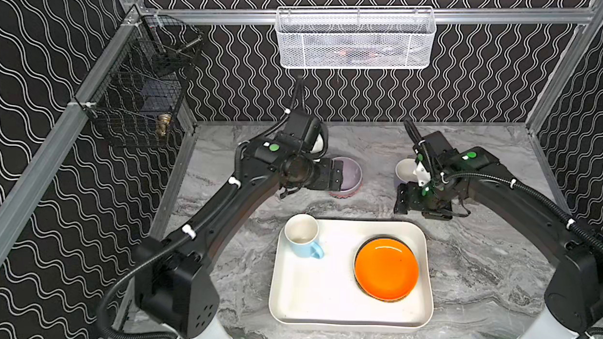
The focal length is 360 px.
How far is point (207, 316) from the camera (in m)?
0.49
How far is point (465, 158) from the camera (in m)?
0.62
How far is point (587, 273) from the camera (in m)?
0.44
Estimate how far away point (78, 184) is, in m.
0.75
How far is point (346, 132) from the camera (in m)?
1.20
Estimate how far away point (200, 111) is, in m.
1.23
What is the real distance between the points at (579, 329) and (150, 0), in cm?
112.7
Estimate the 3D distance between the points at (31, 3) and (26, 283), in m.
0.48
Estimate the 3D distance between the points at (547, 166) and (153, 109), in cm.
117.4
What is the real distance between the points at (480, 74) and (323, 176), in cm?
67.2
